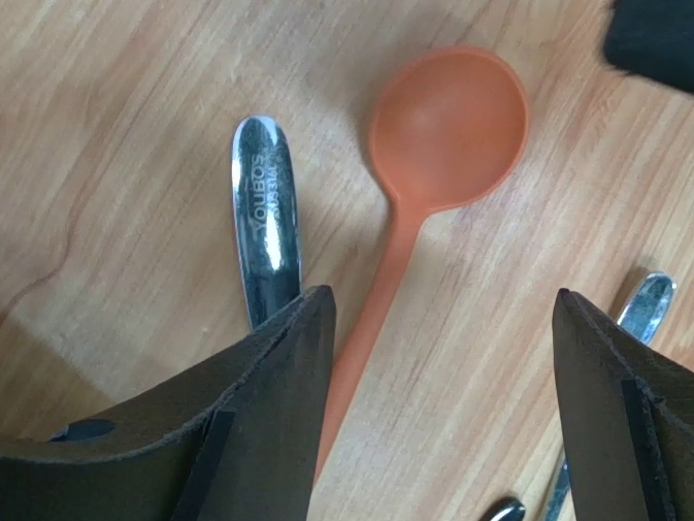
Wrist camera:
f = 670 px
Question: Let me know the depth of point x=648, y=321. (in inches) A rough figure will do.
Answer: About 8 in

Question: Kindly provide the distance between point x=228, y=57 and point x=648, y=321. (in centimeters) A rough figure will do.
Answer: About 15 cm

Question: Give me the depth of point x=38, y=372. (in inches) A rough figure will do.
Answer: About 7 in

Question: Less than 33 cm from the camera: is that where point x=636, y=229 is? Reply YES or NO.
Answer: YES

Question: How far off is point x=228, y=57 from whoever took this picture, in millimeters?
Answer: About 168 mm

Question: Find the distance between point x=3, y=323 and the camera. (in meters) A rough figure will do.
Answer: About 0.17 m

